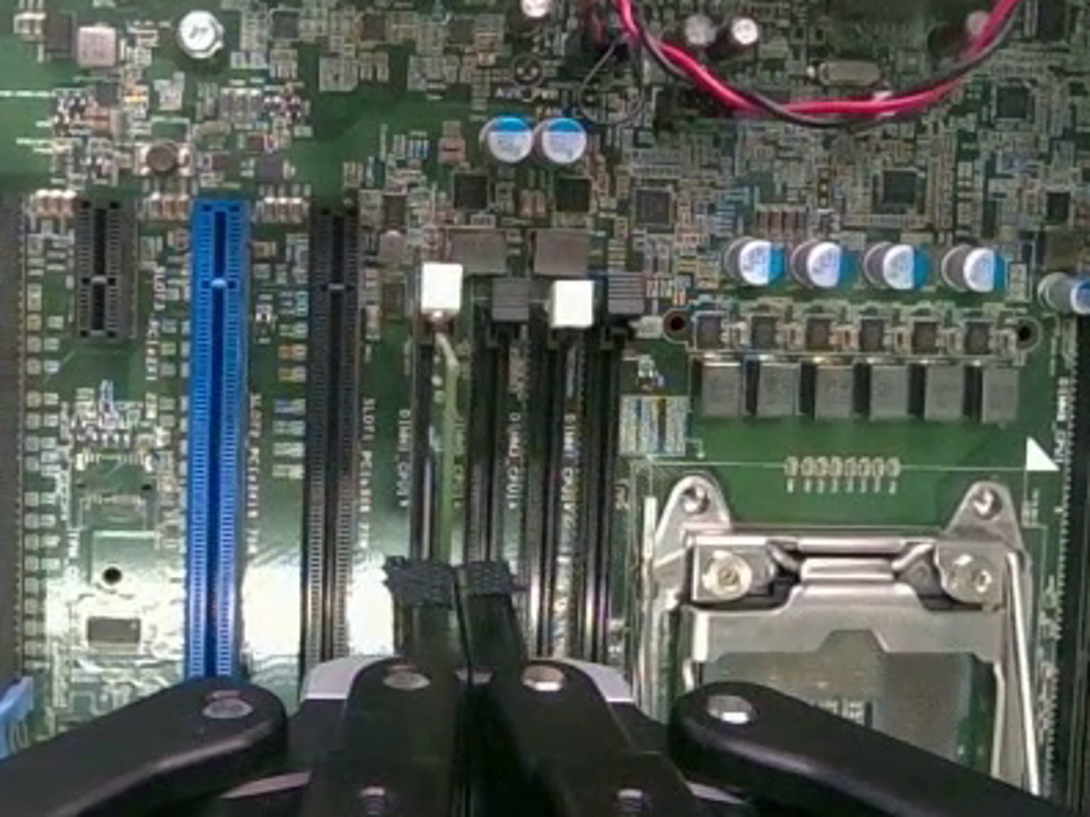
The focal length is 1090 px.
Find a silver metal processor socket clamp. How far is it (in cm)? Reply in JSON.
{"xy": [849, 592], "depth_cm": 19.6}
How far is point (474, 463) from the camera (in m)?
0.199
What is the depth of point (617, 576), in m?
0.201
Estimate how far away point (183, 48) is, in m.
0.194
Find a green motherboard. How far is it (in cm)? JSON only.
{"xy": [81, 276], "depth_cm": 19.1}
